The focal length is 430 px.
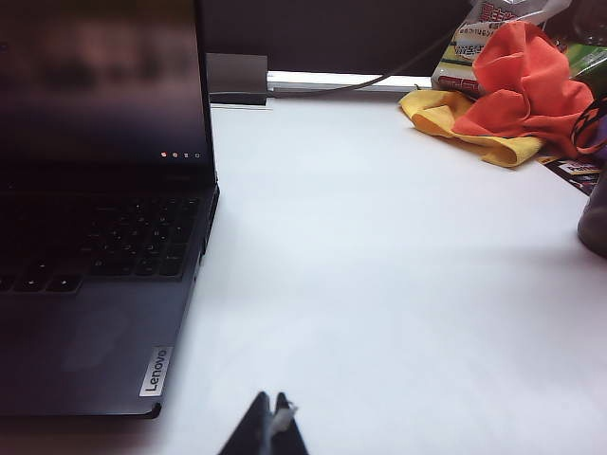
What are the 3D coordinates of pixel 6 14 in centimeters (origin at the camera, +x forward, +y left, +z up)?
(31.8, 22.5, 15.7)

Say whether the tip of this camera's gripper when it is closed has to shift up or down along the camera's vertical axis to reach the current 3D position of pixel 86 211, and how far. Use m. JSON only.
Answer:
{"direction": "up", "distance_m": 0.049}

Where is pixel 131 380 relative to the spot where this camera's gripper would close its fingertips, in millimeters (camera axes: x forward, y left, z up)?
(129, 83, -43)

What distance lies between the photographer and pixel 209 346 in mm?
270

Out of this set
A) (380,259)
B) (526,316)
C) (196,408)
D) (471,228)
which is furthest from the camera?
(471,228)

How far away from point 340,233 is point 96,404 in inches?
9.12

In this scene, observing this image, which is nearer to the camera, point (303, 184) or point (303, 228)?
point (303, 228)

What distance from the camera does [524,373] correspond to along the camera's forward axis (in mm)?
266

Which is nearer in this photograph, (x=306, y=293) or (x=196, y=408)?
(x=196, y=408)

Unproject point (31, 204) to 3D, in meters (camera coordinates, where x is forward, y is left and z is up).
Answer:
(0.359, 0.230, 0.018)

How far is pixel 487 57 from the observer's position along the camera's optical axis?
1.933 ft

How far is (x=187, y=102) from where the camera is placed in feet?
1.19

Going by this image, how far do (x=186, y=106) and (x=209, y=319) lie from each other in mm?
185

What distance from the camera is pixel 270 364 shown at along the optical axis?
26.1cm

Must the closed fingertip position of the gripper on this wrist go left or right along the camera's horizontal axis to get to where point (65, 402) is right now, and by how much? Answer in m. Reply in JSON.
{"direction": "left", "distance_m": 0.111}

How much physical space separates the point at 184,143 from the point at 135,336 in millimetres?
191

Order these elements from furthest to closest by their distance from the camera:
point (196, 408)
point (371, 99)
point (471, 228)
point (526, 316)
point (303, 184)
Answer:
point (371, 99), point (303, 184), point (471, 228), point (526, 316), point (196, 408)

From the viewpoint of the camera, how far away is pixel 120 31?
330 mm

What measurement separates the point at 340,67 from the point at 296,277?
0.55 metres

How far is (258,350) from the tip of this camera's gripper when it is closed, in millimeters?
180

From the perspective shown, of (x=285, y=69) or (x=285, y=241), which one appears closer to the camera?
(x=285, y=241)

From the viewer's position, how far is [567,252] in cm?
37.9

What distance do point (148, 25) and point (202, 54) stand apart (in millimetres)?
43

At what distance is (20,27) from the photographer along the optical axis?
1.062ft

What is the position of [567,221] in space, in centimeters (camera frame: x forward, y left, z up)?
(42.3, -25.2, 0.5)

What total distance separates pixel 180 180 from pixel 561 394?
336 millimetres

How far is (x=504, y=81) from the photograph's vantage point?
0.58 m
